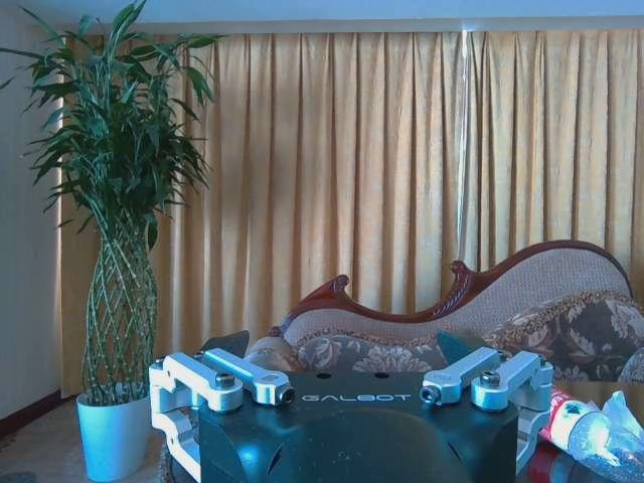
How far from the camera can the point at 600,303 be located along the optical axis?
1.586 m

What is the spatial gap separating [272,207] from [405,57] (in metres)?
1.226

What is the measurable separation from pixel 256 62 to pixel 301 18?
15.90 inches

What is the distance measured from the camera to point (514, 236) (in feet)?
8.004

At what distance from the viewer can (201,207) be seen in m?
2.477

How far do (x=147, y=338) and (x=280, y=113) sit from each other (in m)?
1.501

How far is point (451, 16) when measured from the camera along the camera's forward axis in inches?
85.81

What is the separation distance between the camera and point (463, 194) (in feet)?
7.824

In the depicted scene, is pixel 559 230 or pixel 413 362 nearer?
pixel 413 362

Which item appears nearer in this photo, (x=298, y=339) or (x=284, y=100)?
(x=298, y=339)

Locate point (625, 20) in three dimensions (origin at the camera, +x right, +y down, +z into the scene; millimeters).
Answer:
(1714, -1287, 2242)

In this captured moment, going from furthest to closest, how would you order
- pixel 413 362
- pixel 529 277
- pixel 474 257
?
1. pixel 474 257
2. pixel 529 277
3. pixel 413 362

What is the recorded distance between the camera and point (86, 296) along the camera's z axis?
2454 millimetres

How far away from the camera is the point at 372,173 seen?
2.414m

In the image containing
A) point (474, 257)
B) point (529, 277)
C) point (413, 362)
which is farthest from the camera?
point (474, 257)

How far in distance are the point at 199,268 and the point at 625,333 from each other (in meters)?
2.180

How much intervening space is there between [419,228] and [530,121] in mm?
951

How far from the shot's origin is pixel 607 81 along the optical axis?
236.9 centimetres

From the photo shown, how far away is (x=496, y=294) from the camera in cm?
184.2

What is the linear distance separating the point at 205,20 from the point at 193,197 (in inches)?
40.36

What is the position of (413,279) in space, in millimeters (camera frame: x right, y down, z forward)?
(549, 199, 2434)

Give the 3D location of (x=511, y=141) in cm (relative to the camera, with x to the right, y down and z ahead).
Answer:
(114.8, -64.5, 240.8)

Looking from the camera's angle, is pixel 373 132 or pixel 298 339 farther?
pixel 373 132
